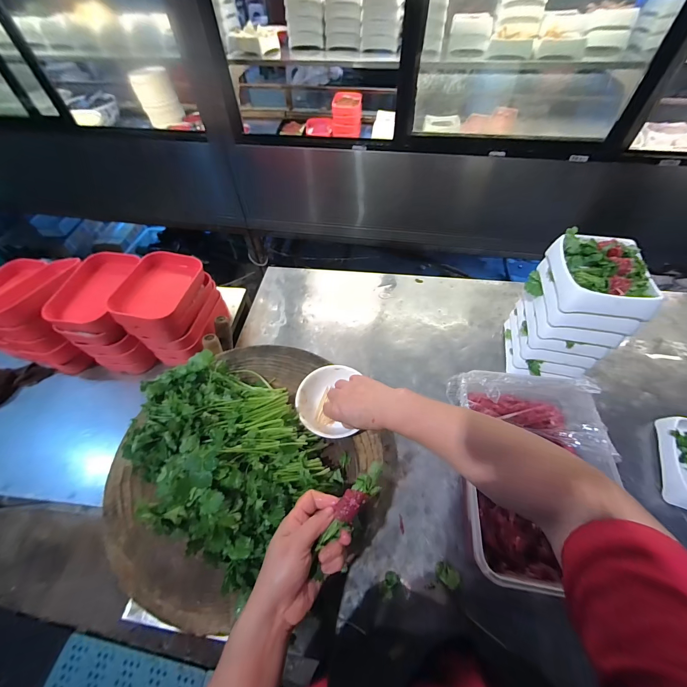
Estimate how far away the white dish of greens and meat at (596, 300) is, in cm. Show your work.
Edge pixels: (553, 280), (660, 292)
True size: about 17.7 cm
Apparent size = sqrt((660 - 553)^2 + (292 - 280)^2) = 108 px
Focal length: about 300 px
Distance = focal length * true size / apparent size = 300 * 17.7 / 108 = 49.2 cm
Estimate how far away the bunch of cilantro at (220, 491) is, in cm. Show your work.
Edge pixels: (144, 382), (289, 511)
True size: about 27.7 cm
Apparent size = sqrt((289 - 144)^2 + (511 - 382)^2) = 194 px
Distance = focal length * true size / apparent size = 300 * 27.7 / 194 = 42.8 cm
